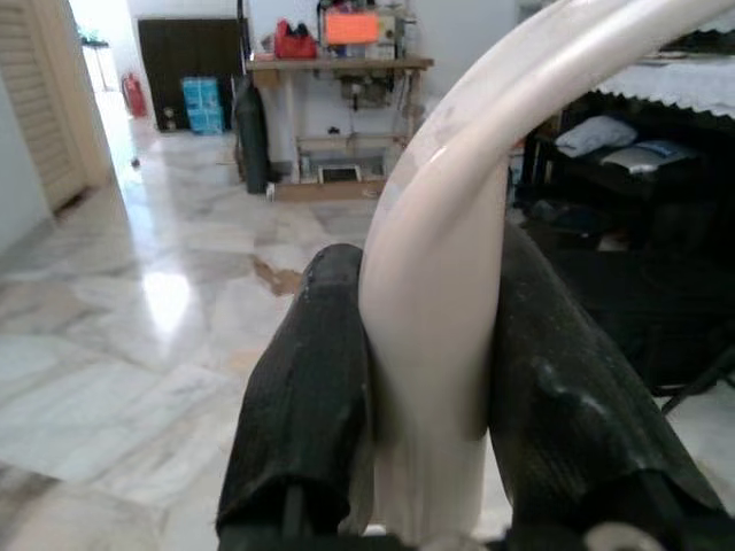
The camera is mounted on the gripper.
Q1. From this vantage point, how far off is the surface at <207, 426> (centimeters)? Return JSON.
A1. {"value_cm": 106.1}

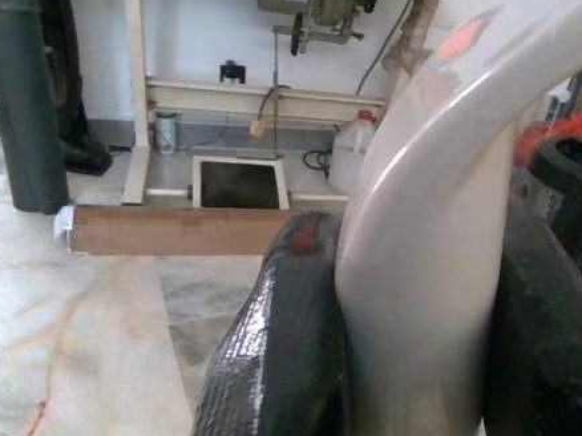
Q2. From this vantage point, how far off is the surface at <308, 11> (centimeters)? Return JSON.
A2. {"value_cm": 141.1}

